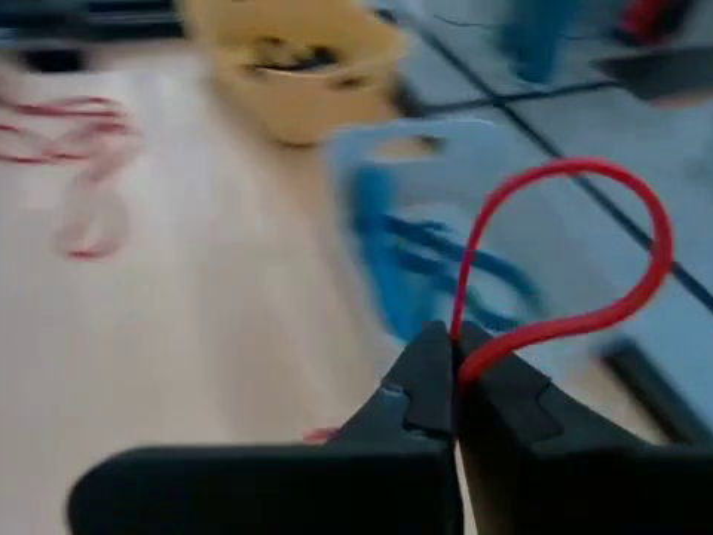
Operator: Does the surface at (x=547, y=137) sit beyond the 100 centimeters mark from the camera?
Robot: yep
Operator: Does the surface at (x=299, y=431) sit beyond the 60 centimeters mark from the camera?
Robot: nope
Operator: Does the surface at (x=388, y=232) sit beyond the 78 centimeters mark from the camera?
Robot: nope
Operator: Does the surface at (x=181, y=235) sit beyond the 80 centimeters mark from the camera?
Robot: nope
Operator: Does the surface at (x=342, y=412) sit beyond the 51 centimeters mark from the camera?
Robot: nope
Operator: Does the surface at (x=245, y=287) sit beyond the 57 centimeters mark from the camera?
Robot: nope
